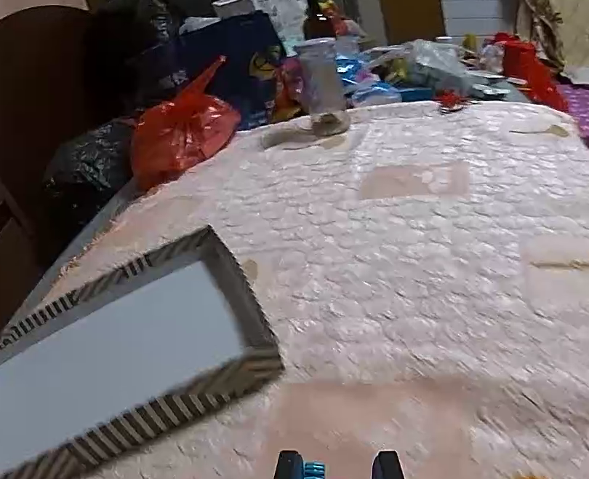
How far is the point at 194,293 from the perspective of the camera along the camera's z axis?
457 millimetres

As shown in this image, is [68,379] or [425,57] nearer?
[68,379]

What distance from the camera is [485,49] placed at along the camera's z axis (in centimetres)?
237.7

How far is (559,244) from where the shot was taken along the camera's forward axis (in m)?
0.39

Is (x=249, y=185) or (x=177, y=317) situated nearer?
(x=177, y=317)

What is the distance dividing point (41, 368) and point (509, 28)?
299.7cm

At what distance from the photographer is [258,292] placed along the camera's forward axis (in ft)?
1.43

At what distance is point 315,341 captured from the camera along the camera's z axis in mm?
355

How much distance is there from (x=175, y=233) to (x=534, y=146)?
0.53 m

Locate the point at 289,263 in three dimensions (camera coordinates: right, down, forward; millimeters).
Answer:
(-5, 24, 465)

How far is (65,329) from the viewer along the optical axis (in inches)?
18.41

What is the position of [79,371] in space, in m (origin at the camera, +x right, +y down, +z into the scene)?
(-0.217, 0.120, 0.398)

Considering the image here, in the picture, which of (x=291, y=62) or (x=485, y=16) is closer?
(x=291, y=62)

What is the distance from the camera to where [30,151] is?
1154 mm

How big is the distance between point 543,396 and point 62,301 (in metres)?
0.48

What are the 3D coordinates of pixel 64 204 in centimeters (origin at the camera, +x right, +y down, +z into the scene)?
(-53.0, -10.9, 94.7)

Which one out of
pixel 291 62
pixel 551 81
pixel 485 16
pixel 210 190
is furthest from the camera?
pixel 485 16

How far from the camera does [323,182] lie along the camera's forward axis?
0.62m

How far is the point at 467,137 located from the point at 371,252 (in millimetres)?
351

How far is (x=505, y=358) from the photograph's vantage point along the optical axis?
0.29 m

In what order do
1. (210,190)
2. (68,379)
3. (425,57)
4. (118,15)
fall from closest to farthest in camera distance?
(68,379) < (210,190) < (425,57) < (118,15)

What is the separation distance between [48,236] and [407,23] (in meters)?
2.39

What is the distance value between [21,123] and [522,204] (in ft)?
4.22
